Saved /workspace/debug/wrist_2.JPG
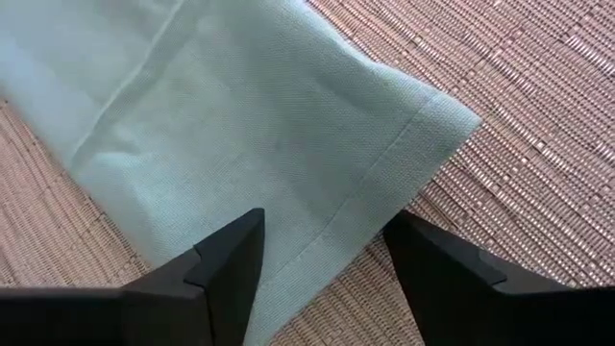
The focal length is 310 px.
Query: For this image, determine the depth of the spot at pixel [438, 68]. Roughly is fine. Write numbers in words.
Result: One hundred thirteen millimetres
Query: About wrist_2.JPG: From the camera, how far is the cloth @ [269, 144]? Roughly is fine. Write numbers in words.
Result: One hundred twenty-four millimetres
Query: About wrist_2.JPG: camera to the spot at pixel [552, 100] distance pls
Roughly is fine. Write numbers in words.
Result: One hundred four millimetres
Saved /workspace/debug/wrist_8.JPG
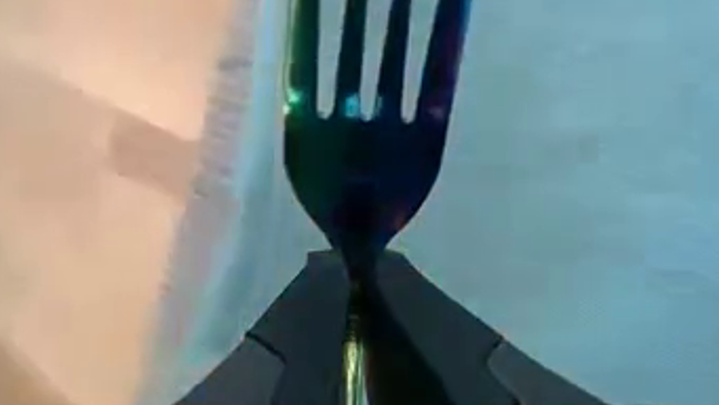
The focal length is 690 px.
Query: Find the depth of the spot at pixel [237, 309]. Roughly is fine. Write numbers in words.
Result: One hundred sixty-two millimetres
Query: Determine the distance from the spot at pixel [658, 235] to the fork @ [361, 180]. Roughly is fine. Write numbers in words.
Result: Fifty-one millimetres
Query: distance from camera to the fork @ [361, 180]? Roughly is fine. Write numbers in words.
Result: One hundred six millimetres
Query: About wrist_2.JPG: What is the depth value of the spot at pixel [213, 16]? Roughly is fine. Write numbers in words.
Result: One hundred thirty-one millimetres
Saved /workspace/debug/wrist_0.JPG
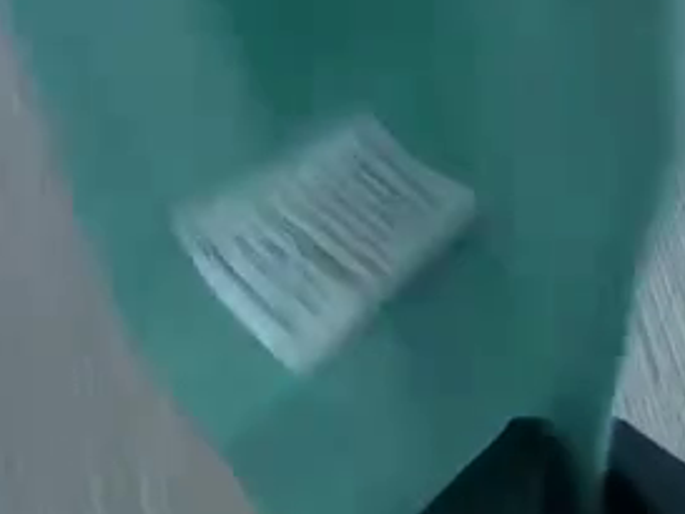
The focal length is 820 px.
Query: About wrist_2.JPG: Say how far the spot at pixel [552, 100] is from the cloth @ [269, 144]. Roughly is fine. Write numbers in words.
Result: One hundred one millimetres
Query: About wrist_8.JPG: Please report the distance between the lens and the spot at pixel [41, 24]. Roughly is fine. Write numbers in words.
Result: Two hundred ten millimetres
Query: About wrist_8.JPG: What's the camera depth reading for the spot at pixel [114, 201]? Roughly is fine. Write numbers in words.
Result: One hundred ninety millimetres
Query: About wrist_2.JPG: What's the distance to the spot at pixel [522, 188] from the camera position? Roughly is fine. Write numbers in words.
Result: One hundred four millimetres
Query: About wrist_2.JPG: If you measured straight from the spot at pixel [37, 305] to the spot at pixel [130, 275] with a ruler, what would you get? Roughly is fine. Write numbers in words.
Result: One hundred sixteen millimetres
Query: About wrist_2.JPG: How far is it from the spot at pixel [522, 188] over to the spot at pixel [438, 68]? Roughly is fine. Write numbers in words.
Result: Fifty-one millimetres
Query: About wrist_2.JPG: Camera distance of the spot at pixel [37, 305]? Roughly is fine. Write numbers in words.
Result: Thirty-five millimetres
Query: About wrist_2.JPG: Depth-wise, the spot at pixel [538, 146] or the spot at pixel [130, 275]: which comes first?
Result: The spot at pixel [538, 146]
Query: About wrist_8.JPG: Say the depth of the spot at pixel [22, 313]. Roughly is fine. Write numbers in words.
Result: Two hundred ten millimetres
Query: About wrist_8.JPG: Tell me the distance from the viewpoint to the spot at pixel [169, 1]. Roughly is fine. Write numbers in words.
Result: One hundred eighty-three millimetres
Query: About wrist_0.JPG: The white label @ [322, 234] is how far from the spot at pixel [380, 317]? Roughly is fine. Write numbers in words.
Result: Twenty-nine millimetres
